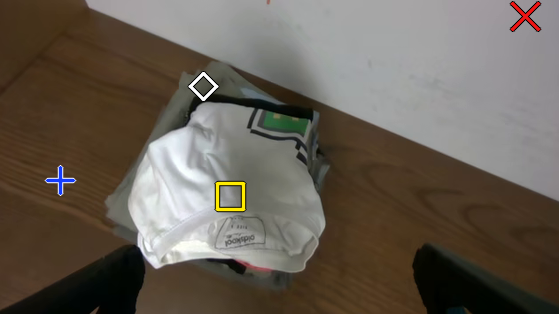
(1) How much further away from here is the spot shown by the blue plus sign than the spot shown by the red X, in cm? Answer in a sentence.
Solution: Relative to the spot shown by the red X, the spot shown by the blue plus sign is further back by 10.3 cm.
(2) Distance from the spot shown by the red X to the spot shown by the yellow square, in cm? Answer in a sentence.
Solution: The Euclidean distance from the spot shown by the yellow square to the spot shown by the red X measures 39.5 cm.
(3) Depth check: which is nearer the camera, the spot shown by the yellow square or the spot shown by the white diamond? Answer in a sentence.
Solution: When the spot shown by the yellow square and the spot shown by the white diamond are compared by distance to the camera, the closer is the spot shown by the yellow square.
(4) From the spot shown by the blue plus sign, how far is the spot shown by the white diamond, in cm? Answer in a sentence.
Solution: The actual distance between the spot shown by the blue plus sign and the spot shown by the white diamond is close to 25.5 cm.
